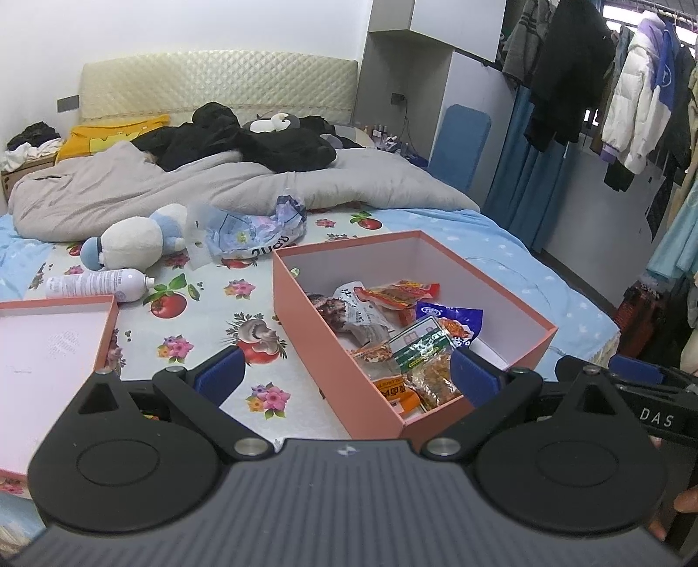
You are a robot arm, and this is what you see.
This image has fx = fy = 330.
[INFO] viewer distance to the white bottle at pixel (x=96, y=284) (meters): 0.448
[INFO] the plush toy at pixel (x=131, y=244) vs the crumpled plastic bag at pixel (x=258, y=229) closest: plush toy
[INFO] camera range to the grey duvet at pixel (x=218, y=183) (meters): 0.779
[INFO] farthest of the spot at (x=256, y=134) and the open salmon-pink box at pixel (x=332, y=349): spot at (x=256, y=134)
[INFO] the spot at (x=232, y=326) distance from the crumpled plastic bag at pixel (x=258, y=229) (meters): 0.287
